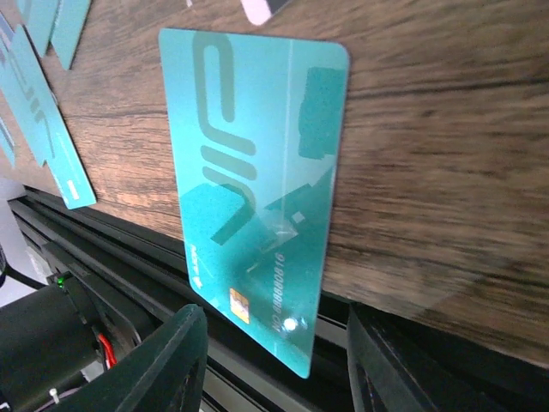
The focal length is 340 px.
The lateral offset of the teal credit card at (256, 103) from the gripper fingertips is 0.005 m left.
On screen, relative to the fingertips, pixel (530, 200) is higher.
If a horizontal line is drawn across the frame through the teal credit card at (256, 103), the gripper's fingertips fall below it.
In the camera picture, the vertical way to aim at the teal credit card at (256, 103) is up.
